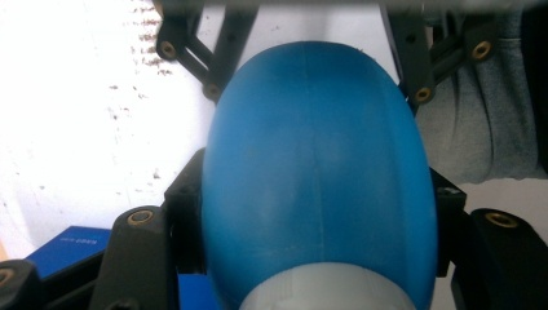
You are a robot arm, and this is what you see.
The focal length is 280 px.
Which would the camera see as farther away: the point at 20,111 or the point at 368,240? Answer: the point at 20,111
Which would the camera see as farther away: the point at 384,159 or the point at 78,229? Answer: the point at 78,229
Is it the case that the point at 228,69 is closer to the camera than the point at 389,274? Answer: no
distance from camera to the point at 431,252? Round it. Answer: 7 centimetres
